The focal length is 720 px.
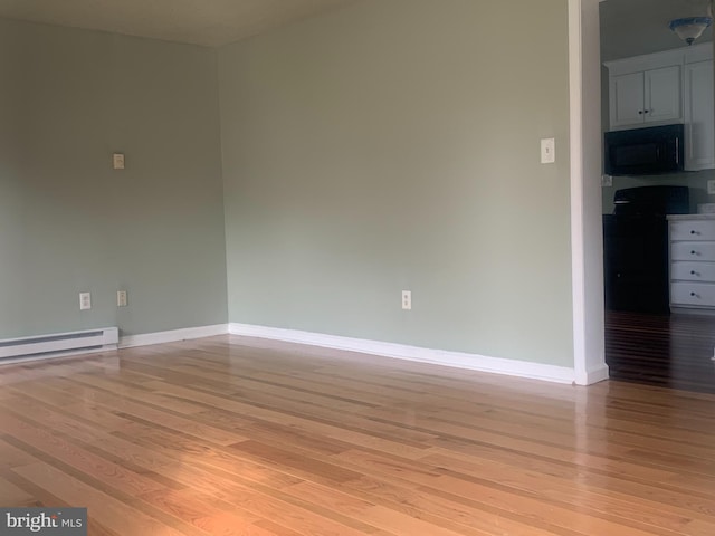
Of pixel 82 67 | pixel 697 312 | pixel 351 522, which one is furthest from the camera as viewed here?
pixel 697 312

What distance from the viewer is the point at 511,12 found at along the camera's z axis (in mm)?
3529

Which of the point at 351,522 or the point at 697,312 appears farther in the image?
the point at 697,312

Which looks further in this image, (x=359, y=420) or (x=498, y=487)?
(x=359, y=420)

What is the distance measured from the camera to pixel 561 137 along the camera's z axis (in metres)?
3.38

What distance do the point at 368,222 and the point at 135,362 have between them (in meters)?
1.63

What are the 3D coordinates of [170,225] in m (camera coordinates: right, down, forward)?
(-1.32, -0.30, 5.05)

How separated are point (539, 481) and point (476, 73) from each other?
227 centimetres

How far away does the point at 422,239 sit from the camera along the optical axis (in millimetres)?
4031

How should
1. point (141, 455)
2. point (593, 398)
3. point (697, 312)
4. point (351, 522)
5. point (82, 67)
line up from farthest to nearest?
point (697, 312)
point (82, 67)
point (593, 398)
point (141, 455)
point (351, 522)

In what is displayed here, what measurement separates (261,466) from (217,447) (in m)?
0.29

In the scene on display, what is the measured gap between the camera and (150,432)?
9.14 feet

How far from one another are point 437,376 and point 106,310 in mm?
2374

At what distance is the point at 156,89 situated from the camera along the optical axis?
4.96 metres

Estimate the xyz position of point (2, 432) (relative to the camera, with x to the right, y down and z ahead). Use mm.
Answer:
(-1393, 647, 2818)

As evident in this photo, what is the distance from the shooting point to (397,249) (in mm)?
4176

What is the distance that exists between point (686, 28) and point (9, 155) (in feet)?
14.2

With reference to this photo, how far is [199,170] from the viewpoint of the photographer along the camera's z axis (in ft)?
17.0

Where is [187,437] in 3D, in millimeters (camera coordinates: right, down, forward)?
(-644, 640, 2713)

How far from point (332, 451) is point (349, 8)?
2.86 meters

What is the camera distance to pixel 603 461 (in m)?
2.29

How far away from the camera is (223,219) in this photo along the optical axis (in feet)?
17.5

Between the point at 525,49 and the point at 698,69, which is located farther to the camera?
the point at 698,69
